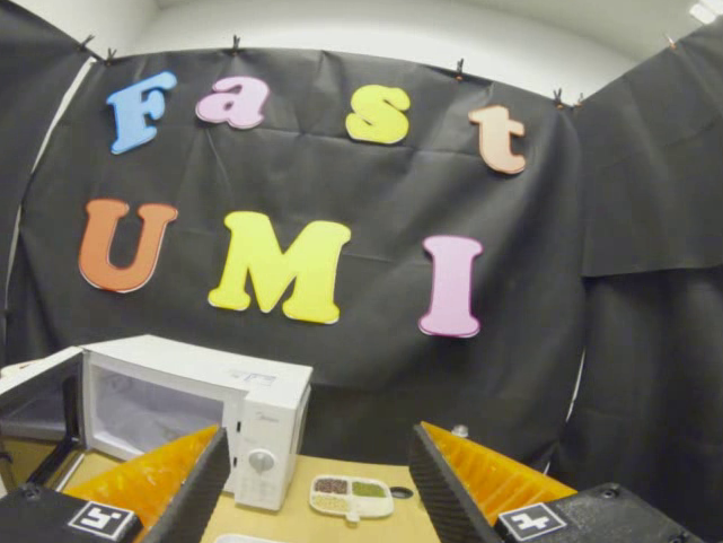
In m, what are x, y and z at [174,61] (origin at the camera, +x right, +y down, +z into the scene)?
(-0.648, -0.903, 1.001)

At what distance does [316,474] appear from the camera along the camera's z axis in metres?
0.685

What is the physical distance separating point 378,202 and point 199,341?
2.248 feet

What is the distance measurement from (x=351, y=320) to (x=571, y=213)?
0.837 meters

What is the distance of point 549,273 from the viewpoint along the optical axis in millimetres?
1040

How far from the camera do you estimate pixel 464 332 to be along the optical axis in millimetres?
988

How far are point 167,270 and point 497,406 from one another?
107.7 cm

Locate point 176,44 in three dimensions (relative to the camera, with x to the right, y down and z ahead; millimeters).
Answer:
(-717, -1103, 1090)

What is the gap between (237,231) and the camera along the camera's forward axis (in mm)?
980

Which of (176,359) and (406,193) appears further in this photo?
(406,193)

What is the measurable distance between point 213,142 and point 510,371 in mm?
1192

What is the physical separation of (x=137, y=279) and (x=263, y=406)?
0.698 meters

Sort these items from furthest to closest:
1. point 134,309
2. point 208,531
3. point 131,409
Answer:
1. point 134,309
2. point 131,409
3. point 208,531

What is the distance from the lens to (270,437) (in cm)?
50.0

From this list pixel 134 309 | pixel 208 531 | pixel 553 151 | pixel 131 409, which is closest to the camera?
pixel 208 531

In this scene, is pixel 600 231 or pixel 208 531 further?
pixel 600 231

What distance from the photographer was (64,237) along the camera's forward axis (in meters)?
0.902

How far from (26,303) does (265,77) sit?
122.7 cm

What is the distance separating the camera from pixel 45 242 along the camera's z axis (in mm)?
886

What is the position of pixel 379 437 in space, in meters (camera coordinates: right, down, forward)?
(0.064, 0.528, 0.933)

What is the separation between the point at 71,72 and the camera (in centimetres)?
91.0

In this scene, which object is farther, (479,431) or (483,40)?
(483,40)

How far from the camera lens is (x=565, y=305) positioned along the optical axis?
1.032 meters
